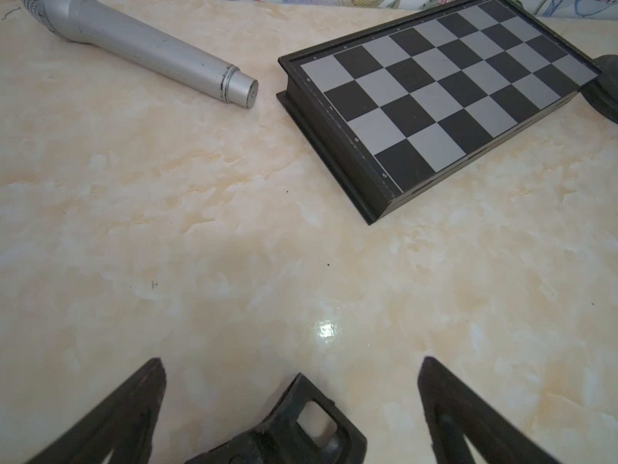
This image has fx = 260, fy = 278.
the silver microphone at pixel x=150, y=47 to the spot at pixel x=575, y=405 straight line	40.8 centimetres
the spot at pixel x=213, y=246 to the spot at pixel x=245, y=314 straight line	5.2 centimetres
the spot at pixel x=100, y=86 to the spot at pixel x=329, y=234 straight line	23.9 centimetres
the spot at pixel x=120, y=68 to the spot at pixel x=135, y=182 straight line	12.3 centimetres
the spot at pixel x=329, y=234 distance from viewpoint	20.9 centimetres
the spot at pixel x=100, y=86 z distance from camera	22.1 centimetres
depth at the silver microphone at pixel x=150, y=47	21.0 centimetres
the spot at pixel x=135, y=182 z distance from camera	19.4 centimetres
